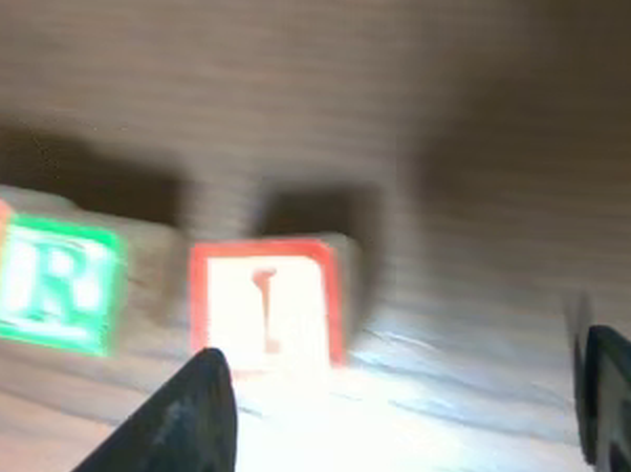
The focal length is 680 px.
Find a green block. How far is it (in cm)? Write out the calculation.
Pixel: (57, 280)
Opposite edges: (48, 346), (72, 224)
Span in pixels = sqrt((72 - 48)^2 + (346 - 224)^2) = 124 px
Real span: about 2.7 cm
Distance from the camera = focal length * real span / span in pixels = 680 * 2.7 / 124 = 14.8 cm
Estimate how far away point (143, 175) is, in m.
0.182
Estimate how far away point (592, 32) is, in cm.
17.2
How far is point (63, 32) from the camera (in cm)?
18.8
